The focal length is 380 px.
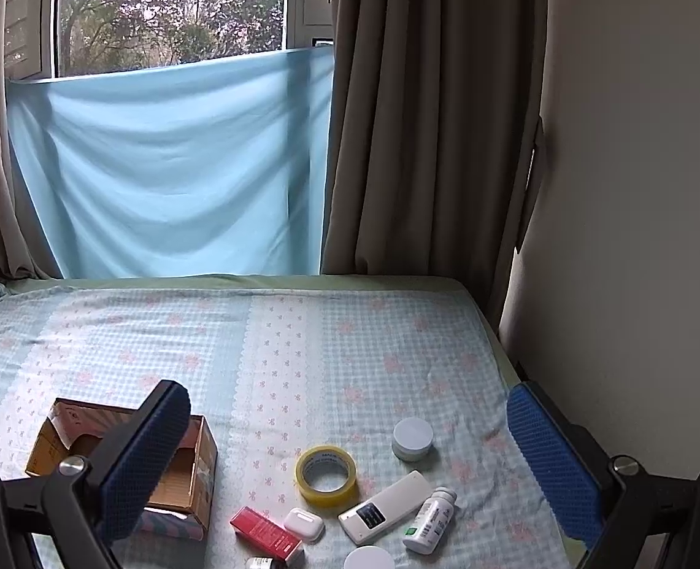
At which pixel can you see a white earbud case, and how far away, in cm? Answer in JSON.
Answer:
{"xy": [302, 524], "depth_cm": 47.3}

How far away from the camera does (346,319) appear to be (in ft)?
2.905

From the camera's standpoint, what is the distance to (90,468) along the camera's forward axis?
2.58 inches

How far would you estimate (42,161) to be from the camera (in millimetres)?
802

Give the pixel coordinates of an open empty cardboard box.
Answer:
[189, 477]

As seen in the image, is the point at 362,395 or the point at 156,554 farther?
the point at 362,395

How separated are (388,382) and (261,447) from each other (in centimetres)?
27.3

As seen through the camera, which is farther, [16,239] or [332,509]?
[16,239]

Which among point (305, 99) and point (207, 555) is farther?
point (305, 99)

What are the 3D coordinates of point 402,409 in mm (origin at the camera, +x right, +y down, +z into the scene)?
(98, 230, 673)

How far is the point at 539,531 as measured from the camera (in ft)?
1.457

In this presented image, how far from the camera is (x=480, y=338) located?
0.821 metres

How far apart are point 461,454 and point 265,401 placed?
0.370 m

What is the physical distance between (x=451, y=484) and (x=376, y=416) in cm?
19.0

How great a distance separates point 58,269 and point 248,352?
30.16 inches

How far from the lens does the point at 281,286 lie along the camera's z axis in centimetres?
100.3

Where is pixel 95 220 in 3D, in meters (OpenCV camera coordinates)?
(-0.774, -0.187, 0.958)

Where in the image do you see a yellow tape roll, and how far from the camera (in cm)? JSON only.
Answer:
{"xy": [326, 475], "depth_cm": 55.8}

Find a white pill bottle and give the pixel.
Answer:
(430,520)

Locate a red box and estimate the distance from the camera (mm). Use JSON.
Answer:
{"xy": [265, 531], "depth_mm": 431}

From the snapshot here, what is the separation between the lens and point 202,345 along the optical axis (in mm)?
810

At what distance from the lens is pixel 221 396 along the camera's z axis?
0.694 m

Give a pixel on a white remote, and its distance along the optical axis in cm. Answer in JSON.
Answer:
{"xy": [385, 507], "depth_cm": 50.4}
